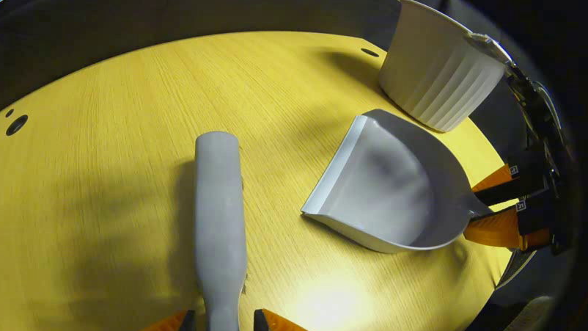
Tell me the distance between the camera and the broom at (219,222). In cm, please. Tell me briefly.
13.3 cm or so.

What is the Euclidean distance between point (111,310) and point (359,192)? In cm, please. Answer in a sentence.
I get 26.0 cm.

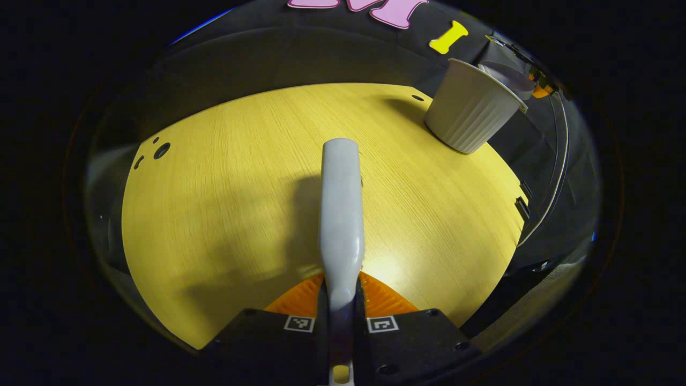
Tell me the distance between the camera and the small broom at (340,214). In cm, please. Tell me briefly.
12.4 cm or so.

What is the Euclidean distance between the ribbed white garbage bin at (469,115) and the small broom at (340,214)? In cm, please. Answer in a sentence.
I get 35.7 cm.

